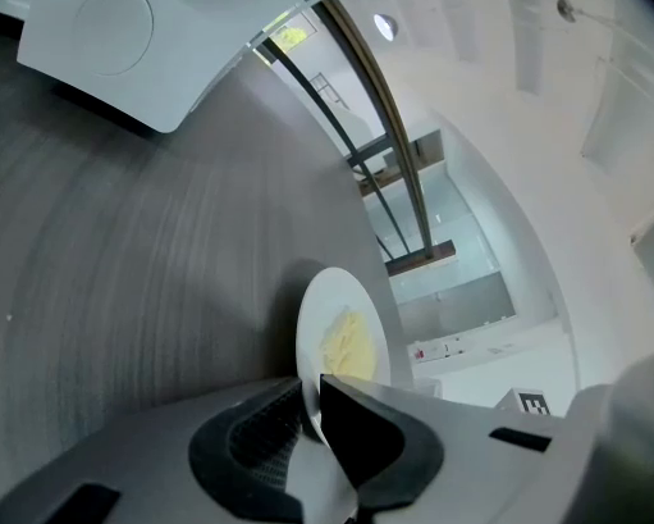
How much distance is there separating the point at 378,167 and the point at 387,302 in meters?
2.889

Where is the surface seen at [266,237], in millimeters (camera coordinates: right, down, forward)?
(-45, -19, 141)

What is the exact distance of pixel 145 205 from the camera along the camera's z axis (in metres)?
0.068

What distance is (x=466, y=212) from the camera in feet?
12.529

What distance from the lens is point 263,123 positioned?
0.218 meters

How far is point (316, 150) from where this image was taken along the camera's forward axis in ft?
1.297

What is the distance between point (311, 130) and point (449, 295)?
4064mm

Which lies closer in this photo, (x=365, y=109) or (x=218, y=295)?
(x=218, y=295)

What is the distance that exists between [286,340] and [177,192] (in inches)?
4.28

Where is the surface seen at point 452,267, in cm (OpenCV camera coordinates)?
(260.0, 6.3, 368.6)

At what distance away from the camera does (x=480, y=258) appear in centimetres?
342.4

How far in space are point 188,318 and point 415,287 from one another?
4.366m

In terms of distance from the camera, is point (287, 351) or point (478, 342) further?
point (478, 342)

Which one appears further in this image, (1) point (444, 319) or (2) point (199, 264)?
(1) point (444, 319)

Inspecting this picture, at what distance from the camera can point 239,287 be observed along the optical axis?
102 millimetres

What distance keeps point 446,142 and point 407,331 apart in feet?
12.873

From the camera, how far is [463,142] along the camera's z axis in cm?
252.9

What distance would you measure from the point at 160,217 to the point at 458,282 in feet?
14.498

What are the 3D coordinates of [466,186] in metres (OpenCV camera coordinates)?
(2.867, -1.604, 3.490)

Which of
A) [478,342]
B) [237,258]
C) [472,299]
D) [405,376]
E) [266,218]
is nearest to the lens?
[237,258]

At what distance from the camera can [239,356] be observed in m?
0.084

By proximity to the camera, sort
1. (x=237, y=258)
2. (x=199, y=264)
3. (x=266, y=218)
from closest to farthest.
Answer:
(x=199, y=264), (x=237, y=258), (x=266, y=218)

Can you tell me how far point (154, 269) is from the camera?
0.210ft
